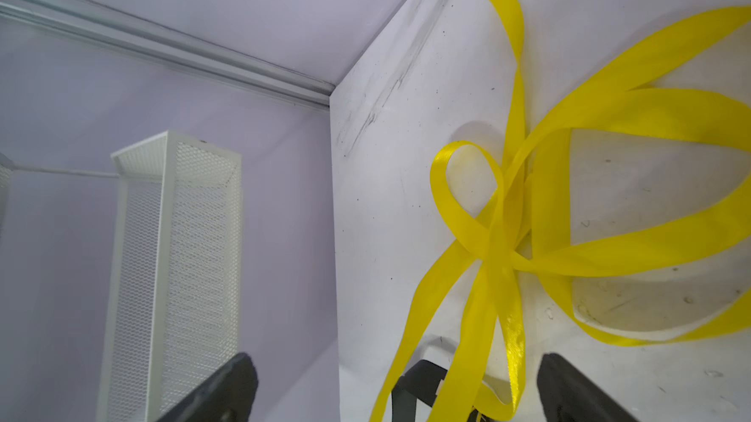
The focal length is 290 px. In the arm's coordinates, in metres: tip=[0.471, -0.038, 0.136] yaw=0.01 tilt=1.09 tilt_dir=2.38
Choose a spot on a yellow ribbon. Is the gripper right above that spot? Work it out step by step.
Yellow ribbon: at (507, 238)
Where the gripper would land: (401, 369)
Offset right in the picture: about -0.022 m (as if seen from straight overhead; perspective puts the point's pixel right of the landing spot)
Offset up in the picture: about 0.048 m
Picture right, in the arm's axes = (cos(yaw), sin(yaw)) = (cos(0.01), sin(0.01)) = (1.000, 0.010)
Picture up, in the arm's axes = (-sin(yaw), cos(yaw)) = (-0.010, 1.000)
Move = offset right * picture right + offset up * picture up = -0.022 * (1.000, 0.010) + 0.048 * (-0.010, 1.000) = (-0.022, 0.048) m
Goal = tip + move = (0.471, -0.038) + (-0.022, 0.048) = (0.449, 0.010) m
Length of the move = sqrt((-0.022)^2 + 0.048^2) = 0.053 m
Lined up (within 0.02 m)? 0.053 >= 0.02, so no
